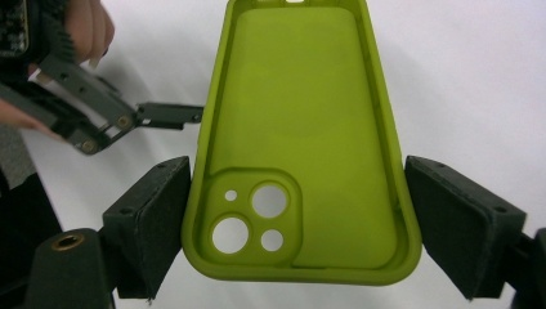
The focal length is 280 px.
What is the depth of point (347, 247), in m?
0.086
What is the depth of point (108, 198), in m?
0.210
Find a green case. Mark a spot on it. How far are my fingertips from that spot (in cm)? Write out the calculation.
Where the fingertips would meet: pixel (294, 175), depth: about 11.2 cm
Green case: pixel (300, 148), depth: about 10.2 cm
Ahead = object depth - fingertip depth = 10.2 - 11.2 = -1.0 cm
Right of the fingertips: about 0.2 cm
Down from the fingertips: about -1.0 cm
Total distance = sqrt(ahead^2 + right^2 + down^2) = sqrt((-1.0)^2 + 0.2^2 + (-1.0)^2) = 1.4 cm
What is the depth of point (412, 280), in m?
0.177
